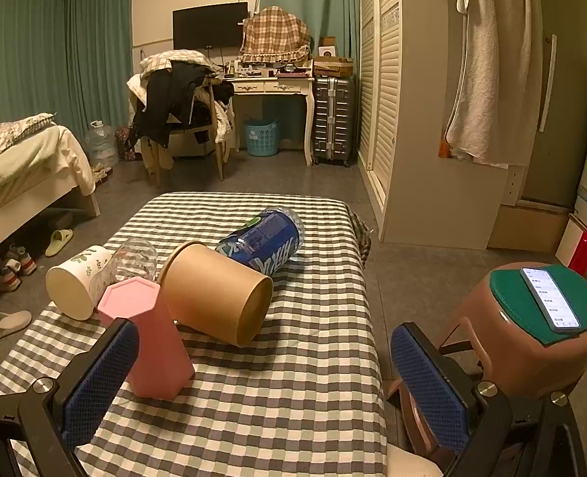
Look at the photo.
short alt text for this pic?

Gripper over cups on checkered tablecloth

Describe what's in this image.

A gripper's two jaws reach over a checkered-cloth table holding a pink faceted cup, a brown paper cup, a white patterned cup, a clear container and a blue-labelled item, with a bedroom behind.

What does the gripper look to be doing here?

It seems to be approaching the cups and containers on the table, probably to pick one up.

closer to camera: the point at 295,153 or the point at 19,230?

The point at 19,230

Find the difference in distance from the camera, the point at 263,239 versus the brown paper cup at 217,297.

0.09 metres

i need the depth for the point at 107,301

0.19 metres

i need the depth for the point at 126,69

2.49 metres

